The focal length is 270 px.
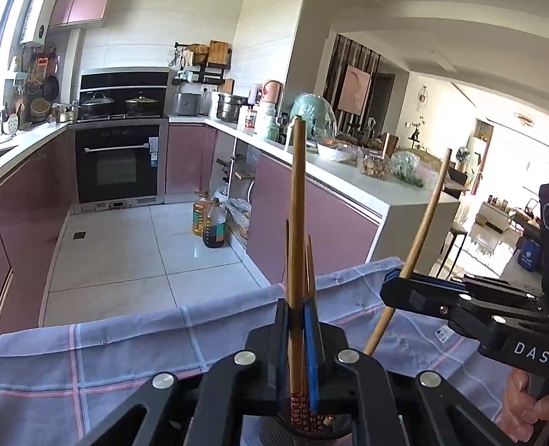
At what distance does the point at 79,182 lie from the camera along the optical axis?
175.5 cm

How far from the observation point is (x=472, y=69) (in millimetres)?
2556

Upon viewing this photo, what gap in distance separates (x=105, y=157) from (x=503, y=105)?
19.947ft

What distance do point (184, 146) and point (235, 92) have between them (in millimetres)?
748

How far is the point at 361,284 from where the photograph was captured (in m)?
0.470

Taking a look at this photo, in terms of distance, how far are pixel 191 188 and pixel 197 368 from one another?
7.288 ft

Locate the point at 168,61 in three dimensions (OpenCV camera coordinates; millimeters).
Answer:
(-1068, -1590, 2116)

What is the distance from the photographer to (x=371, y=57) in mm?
3237

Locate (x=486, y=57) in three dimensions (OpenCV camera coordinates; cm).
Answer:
(247.5, -208.0, 192.8)

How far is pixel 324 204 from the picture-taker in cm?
92.5

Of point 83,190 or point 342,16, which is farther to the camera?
point 342,16

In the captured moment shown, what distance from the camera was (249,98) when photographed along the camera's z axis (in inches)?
72.08

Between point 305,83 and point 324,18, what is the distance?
1.806 feet

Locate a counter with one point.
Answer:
[356, 174]

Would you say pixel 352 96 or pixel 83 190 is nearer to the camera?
pixel 83 190

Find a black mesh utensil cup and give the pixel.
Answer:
(298, 438)

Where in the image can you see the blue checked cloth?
[75, 359]

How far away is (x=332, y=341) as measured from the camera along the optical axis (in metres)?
0.090

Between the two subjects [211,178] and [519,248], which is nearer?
[211,178]

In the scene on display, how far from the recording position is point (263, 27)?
1.788m
